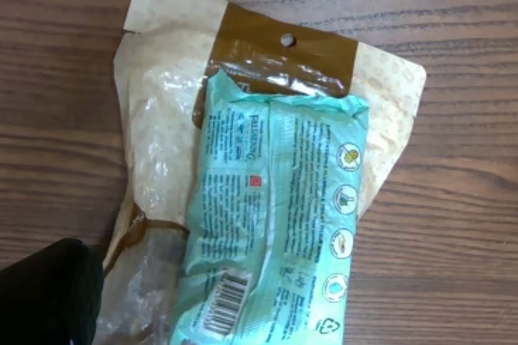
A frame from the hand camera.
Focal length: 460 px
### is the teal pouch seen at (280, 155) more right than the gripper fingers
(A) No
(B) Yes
(A) No

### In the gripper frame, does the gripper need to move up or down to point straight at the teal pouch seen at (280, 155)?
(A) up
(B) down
(B) down

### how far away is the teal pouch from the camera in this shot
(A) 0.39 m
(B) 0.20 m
(B) 0.20 m

